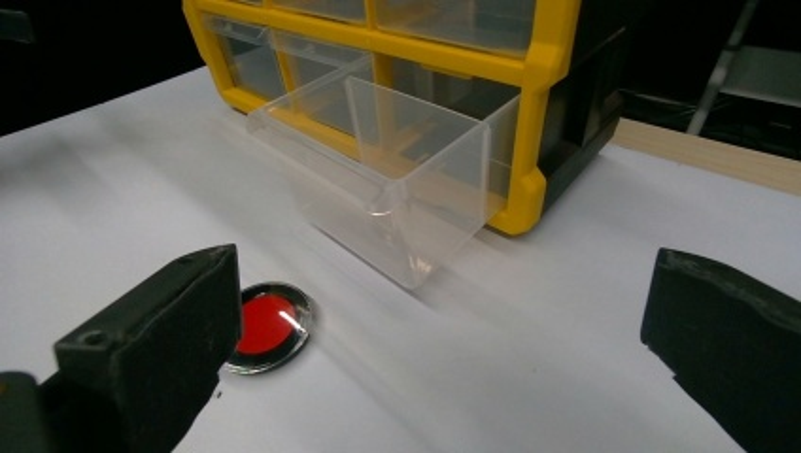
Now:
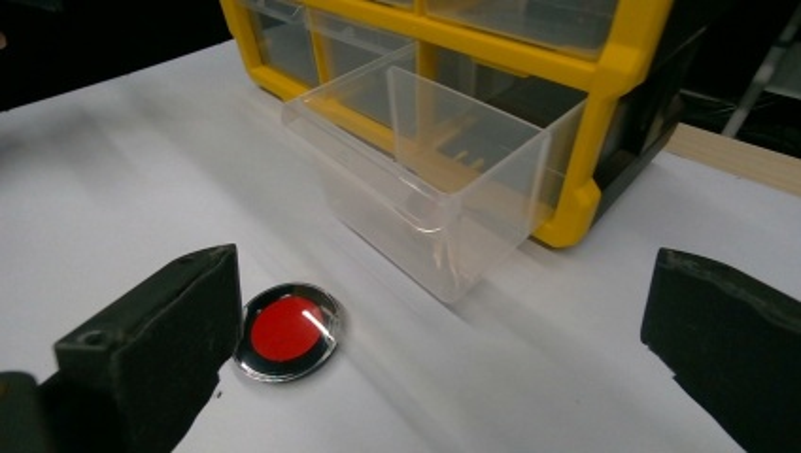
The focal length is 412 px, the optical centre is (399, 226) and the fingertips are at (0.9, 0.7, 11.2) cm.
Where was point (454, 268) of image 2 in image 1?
[410, 253]
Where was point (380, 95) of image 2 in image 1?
[344, 106]
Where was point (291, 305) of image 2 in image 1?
[266, 302]
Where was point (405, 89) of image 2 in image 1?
[364, 98]
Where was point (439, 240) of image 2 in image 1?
[391, 224]
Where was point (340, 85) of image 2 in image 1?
[302, 96]
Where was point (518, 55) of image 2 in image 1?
[460, 59]
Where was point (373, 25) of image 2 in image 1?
[331, 41]
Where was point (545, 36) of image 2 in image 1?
[483, 42]
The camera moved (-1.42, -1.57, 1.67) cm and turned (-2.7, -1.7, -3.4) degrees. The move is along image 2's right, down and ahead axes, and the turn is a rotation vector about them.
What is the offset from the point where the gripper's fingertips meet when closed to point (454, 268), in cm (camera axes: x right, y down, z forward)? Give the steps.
Match in image 1: (410, 253)
Lens distortion: small
With the camera's turn undone = (410, 253) rotated by (2.7, 1.7, 3.4) degrees = (421, 235)
Disparity in x = 421 - 454 = -33 px
Pixels from centre = 421 - 399 = 22 px
Depth = (focal length * move right - pixels from centre * move ahead) / disparity = (412 * (-1.42) - 22 * 1.67) / (-33) = (-585.04 - 36.74) / (-33) = -621.78 / (-33) = 18.8 cm
Right of the camera = (x - centre x) * depth / focal length = (454 - 399) * 18.8 / 412 = 2.5 cm
Down from the camera = (y - centre y) * depth / focal length = (268 - 226) * 18.8 / 412 = 1.9 cm
Offset = (right, down, depth) - fingertips = (2.5, 1.9, 18.8) - (0.9, 0.7, 11.2) = (1.6, 1.2, 7.6) cm
Between the fingers? no
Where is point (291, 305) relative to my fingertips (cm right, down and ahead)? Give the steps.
Match in image 1: (266, 302)
Lens distortion: small
With the camera's turn undone = (266, 302) rotated by (2.7, 1.7, 3.4) degrees = (277, 274)
Disparity in y = 274 - 305 = -31 px
Pixels from centre = 274 - 226 = 48 px
Depth = (focal length * move down - pixels from centre * move ahead) / disparity = (412 * (-1.57) - 48 * 1.67) / (-31) = (-646.84 - 80.16) / (-31) = -727 / (-31) = 23.5 cm
Right of the camera = (x - centre x) * depth / focal length = (291 - 399) * 23.5 / 412 = -6.2 cm
Down from the camera = (y - centre y) * depth / focal length = (305 - 226) * 23.5 / 412 = 4.5 cm
Offset = (right, down, depth) - fingertips = (-6.2, 4.5, 23.5) - (0.9, 0.7, 11.2) = (-7.1, 3.8, 12.3) cm
Between the fingers? no
